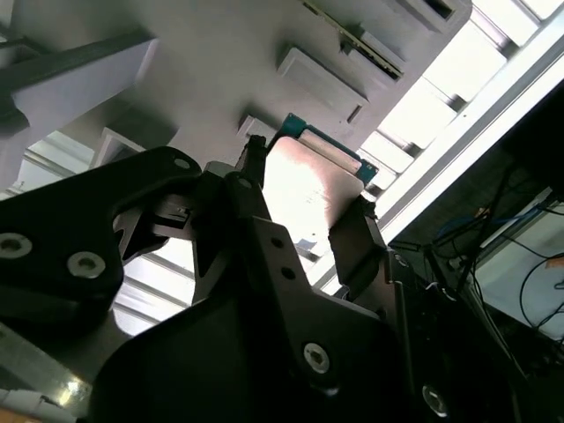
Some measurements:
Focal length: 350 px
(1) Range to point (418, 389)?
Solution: 67 millimeters.
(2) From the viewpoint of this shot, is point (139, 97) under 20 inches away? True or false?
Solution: True.
